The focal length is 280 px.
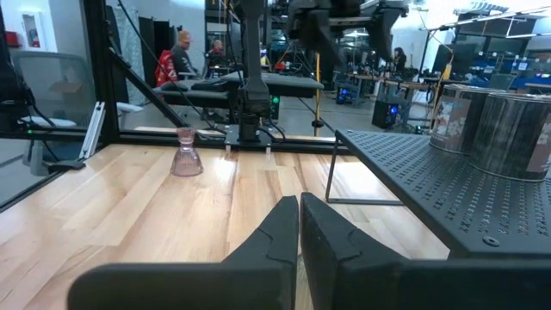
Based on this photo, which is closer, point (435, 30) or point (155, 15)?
point (435, 30)

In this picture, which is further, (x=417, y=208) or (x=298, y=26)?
(x=298, y=26)

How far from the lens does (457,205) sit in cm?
24.4

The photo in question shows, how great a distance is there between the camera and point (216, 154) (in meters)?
0.714

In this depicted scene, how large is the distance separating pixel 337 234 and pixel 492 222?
217mm

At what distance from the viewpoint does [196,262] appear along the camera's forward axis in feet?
1.139

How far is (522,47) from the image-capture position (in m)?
3.992

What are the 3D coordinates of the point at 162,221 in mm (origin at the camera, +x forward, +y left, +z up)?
(420, 167, -97)

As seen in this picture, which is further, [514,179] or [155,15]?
[155,15]

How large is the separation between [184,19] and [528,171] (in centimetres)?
518.0

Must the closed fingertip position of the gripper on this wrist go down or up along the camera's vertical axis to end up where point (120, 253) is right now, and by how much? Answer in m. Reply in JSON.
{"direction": "down", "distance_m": 0.103}

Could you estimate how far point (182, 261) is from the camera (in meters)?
0.345

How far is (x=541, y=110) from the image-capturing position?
289 mm

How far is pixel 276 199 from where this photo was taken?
51.6 centimetres

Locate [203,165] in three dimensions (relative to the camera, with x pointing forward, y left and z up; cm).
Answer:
(64.1, 15.9, -2.0)

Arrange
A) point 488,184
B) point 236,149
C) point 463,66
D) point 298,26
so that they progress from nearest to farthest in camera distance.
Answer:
point 488,184 < point 298,26 < point 236,149 < point 463,66

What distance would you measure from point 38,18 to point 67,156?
4.530 meters

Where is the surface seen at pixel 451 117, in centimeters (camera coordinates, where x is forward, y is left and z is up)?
(39.8, -25.6, 5.7)

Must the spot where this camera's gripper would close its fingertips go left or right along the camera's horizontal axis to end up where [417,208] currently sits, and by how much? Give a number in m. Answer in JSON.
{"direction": "right", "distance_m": 0.115}

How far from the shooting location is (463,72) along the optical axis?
12.849ft

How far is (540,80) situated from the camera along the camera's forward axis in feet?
12.955

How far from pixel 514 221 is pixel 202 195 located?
0.431 metres

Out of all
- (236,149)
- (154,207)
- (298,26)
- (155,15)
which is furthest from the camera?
(155,15)

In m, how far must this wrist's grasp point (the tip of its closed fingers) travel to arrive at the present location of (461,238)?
0.152

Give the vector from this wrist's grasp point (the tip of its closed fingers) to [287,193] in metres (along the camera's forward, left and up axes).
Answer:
(0.434, -0.019, -0.052)

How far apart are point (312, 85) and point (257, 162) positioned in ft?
2.158

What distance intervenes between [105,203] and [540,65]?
5.530m
